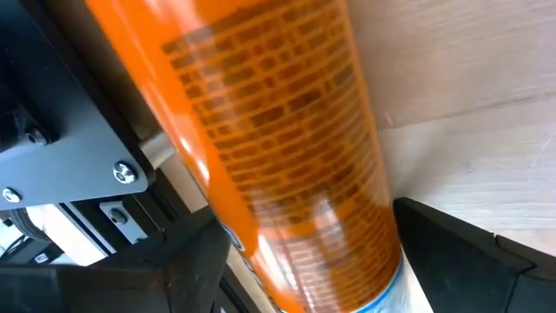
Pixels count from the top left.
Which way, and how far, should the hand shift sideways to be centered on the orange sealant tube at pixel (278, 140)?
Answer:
left 10 mm
